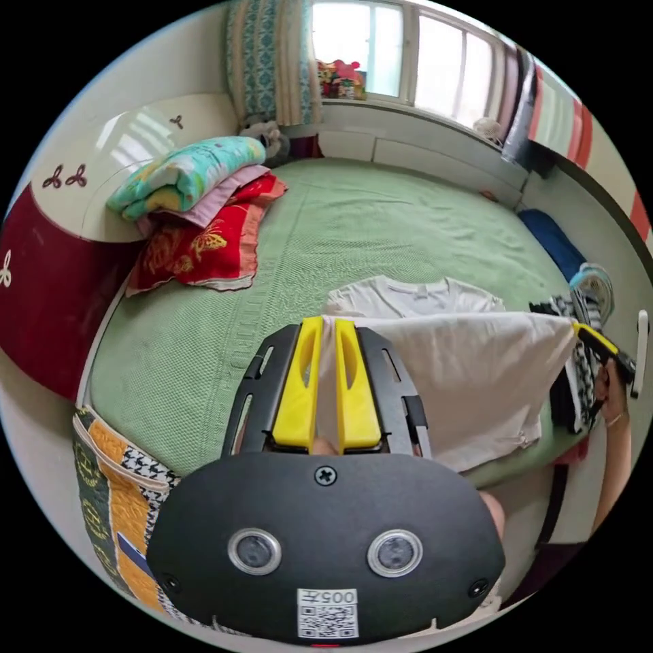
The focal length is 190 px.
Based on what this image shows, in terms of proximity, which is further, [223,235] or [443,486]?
[223,235]

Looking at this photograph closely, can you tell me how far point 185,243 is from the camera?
0.421 metres

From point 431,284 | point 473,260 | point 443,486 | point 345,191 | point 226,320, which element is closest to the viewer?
point 443,486

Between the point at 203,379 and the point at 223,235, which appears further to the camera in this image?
the point at 223,235

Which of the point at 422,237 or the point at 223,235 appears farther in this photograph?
the point at 422,237

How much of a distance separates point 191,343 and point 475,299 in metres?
0.752

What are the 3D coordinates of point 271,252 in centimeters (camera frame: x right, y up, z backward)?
(-16.9, 23.3, -52.3)

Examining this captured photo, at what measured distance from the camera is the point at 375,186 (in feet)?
2.637

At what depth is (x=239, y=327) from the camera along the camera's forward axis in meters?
0.402

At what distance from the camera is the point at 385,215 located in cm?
64.1

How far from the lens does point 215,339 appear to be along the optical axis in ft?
1.266

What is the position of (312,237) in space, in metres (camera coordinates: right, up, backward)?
(-0.052, 0.297, -0.559)

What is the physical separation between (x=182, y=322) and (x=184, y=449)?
0.297 m

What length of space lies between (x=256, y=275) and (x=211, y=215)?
0.242 metres

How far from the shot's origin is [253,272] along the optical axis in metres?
0.482

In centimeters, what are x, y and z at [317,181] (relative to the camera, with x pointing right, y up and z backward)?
(-5.7, 77.4, -80.9)

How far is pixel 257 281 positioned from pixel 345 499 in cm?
49.8

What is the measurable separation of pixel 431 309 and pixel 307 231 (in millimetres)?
446

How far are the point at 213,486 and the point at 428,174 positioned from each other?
1.798m

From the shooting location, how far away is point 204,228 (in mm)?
433

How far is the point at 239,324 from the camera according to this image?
0.406 metres

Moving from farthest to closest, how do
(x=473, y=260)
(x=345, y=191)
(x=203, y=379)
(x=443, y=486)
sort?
(x=345, y=191) > (x=473, y=260) > (x=203, y=379) > (x=443, y=486)

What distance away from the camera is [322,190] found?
745 millimetres
